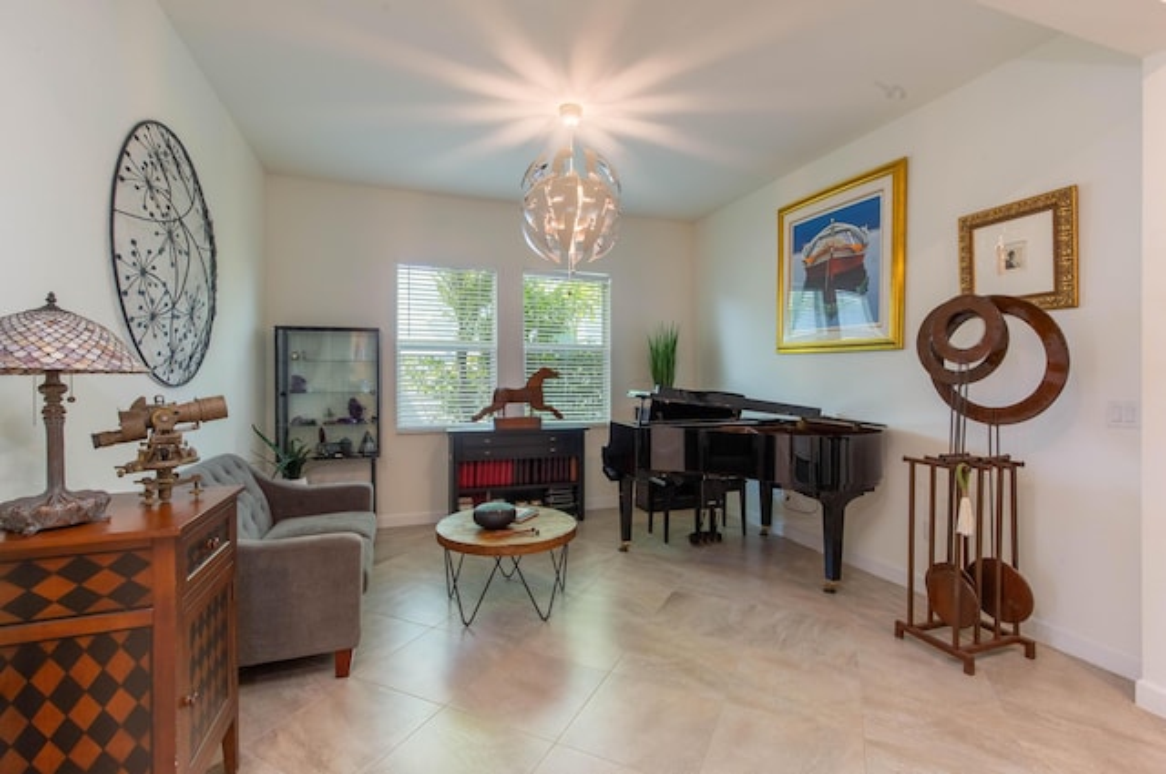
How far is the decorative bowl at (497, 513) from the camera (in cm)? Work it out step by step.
Opposite edges: (472, 517), (516, 513)
Actual size ~ 24.4 cm
Apparent size = sqrt((516 - 472)**2 + (517 - 513)**2) = 44 px
Focal length ~ 540 px
Distance = focal length * actual size / apparent size = 540 * 24.4 / 44 = 299.5 cm
